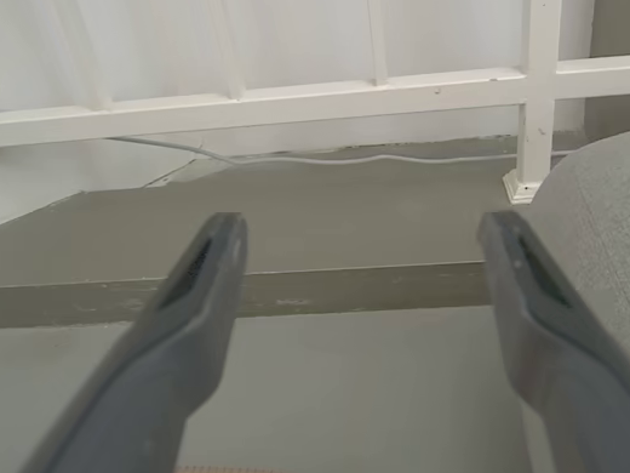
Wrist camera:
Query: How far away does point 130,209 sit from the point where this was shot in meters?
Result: 0.978
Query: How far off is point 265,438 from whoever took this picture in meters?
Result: 0.669
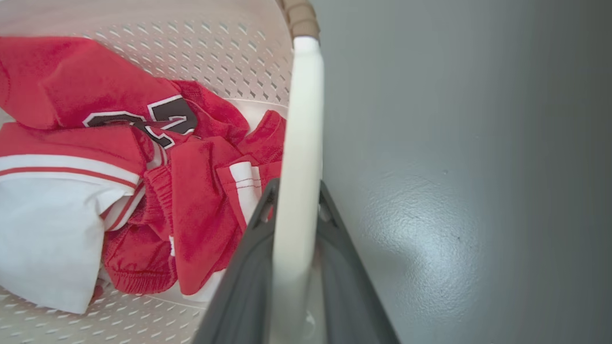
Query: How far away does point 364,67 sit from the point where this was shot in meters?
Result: 0.261
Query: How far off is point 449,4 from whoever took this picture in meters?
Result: 0.251
